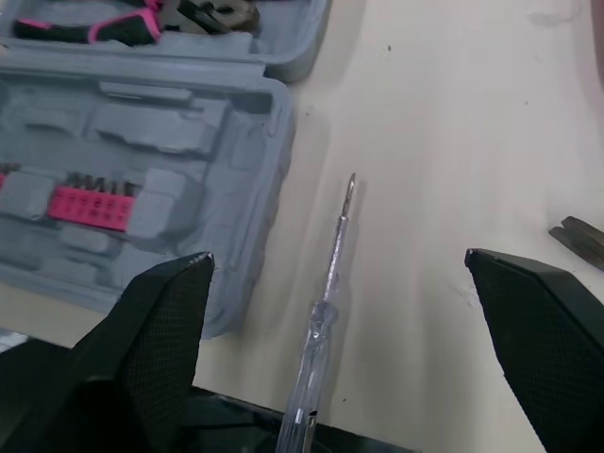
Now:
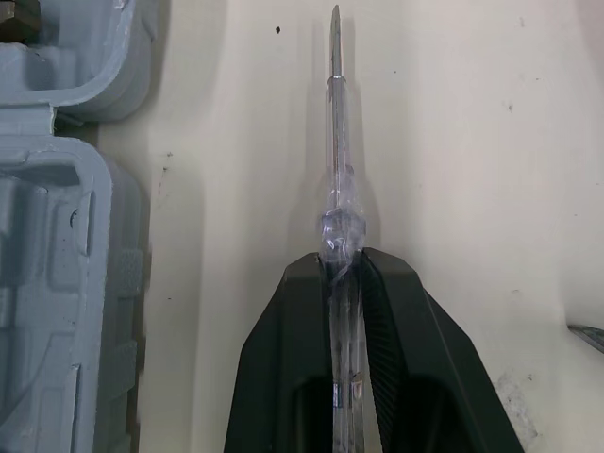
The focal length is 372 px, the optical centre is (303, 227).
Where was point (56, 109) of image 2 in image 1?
[266, 64]
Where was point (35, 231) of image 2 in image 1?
[228, 134]
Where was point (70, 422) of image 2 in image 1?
[241, 226]
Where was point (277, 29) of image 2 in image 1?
[389, 47]
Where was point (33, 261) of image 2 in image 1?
[223, 151]
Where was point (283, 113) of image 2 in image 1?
[388, 95]
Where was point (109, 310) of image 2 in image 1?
[273, 173]
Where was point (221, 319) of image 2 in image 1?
[328, 203]
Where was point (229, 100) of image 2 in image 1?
[356, 83]
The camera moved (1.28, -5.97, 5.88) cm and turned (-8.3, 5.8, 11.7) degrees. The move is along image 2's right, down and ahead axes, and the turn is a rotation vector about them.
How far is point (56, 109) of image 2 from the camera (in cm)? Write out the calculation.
Same point in image 1: (266, 64)
Lens distortion: small
With the camera's turn undone = (266, 64) rotated by (8.3, -5.8, -11.7) degrees = (182, 7)
Shift in x = 182 − 56 = 126 px
Pixels from centre = 182 − 303 = -121 px
Depth = (focal length × move right − pixels from centre × move ahead) / shift = (372 × 1.28 − (-121) × 5.88) / 126 = (476.16 − (-711.48)) / 126 = 1187.64 / 126 = 9.4 cm
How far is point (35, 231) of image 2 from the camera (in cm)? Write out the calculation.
Same point in image 1: (228, 134)
Lens distortion: small
With the camera's turn undone = (228, 134) rotated by (8.3, -5.8, -11.7) degrees = (159, 94)
Shift in y = 94 − 231 = -137 px
Pixels from centre = 94 − 227 = -133 px
Depth = (focal length × move down − pixels from centre × move ahead) / shift = (372 × (-5.97) − (-133) × 5.88) / (-137) = (-2220.84 − (-782.04)) / (-137) = -1438.8 / (-137) = 10.5 cm
